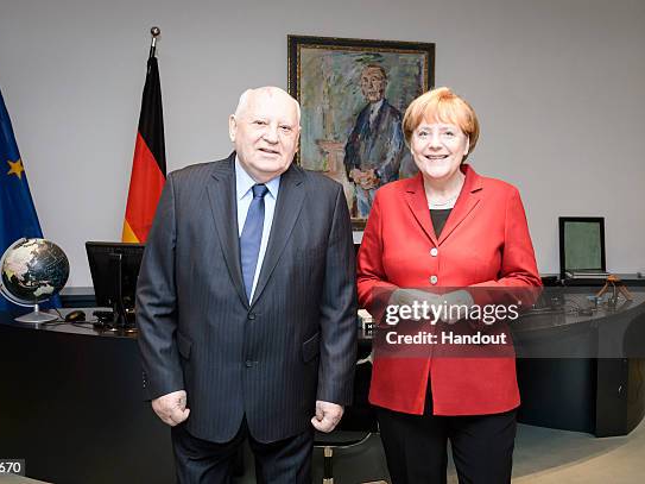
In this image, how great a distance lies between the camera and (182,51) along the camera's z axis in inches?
207

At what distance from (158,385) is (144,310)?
18 centimetres

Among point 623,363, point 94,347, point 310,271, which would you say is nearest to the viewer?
point 310,271

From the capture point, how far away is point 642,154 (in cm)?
624

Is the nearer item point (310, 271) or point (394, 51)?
point (310, 271)

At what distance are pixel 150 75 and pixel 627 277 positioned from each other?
434 cm

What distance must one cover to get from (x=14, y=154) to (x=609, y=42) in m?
5.10

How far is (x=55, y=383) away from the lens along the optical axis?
322cm

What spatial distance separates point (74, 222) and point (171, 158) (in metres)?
0.90

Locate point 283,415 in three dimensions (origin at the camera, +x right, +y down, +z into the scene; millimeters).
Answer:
(-96, 424, 1645)

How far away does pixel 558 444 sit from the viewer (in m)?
4.00

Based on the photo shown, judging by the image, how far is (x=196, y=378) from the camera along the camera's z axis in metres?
1.64

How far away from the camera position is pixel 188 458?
65.5 inches

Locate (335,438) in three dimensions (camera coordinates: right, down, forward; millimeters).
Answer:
(58, 876, 3014)

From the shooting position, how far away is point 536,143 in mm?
5980

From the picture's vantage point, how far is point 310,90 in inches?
216

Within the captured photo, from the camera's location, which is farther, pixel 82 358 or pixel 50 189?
pixel 50 189

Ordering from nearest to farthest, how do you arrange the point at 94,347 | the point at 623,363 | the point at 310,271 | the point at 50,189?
the point at 310,271 → the point at 94,347 → the point at 623,363 → the point at 50,189

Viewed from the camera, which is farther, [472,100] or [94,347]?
[472,100]

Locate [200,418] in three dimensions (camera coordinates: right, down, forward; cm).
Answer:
(-30, 43, 163)

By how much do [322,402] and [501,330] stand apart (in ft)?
1.64

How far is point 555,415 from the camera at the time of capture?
431cm

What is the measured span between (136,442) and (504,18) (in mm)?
4662
